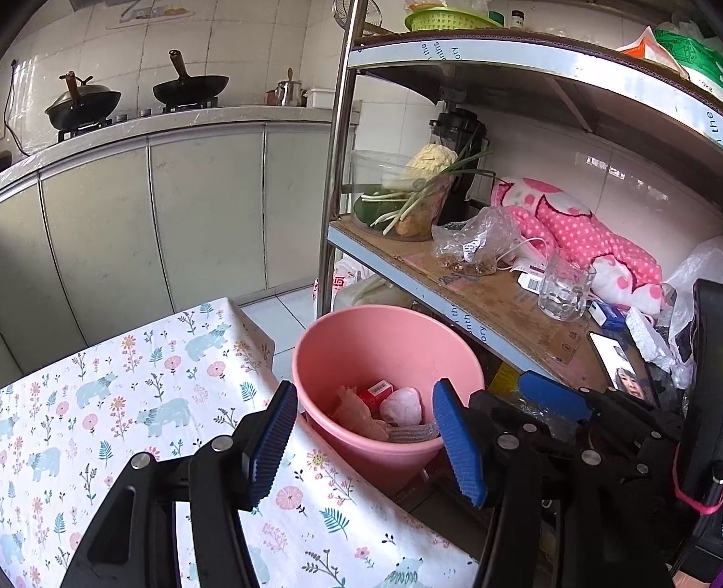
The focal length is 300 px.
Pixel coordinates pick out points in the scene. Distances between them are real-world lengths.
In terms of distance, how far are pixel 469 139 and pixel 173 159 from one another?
0.825m

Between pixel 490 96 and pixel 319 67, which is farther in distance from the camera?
pixel 319 67

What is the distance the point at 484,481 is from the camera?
62mm

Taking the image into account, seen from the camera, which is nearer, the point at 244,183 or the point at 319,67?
the point at 244,183

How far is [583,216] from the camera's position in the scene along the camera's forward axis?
1.529ft

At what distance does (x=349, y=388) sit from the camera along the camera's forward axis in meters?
0.418

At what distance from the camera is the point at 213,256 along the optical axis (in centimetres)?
96.5

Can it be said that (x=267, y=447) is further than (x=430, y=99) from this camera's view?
No

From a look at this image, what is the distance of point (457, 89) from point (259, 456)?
896 mm

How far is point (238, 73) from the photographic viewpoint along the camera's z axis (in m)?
1.072

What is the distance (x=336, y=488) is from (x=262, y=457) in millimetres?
164

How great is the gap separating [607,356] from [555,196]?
0.381 metres

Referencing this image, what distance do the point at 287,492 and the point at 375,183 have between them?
50.8cm

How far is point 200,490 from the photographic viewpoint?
52 mm

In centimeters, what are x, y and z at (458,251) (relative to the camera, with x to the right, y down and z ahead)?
(15.2, -6.8, 44.5)

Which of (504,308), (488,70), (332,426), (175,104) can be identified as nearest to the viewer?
(332,426)

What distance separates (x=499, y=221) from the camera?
403 millimetres

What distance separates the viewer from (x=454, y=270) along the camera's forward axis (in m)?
0.481

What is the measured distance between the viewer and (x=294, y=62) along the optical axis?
1194mm

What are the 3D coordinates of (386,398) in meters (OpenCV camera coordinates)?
(0.040, 0.165, 0.446)

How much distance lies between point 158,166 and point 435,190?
2.614 ft

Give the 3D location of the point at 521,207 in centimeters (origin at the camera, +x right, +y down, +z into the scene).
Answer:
(33.3, -18.6, 53.8)

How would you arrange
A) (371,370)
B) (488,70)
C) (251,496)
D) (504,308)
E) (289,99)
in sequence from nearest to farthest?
1. (251,496)
2. (504,308)
3. (371,370)
4. (488,70)
5. (289,99)
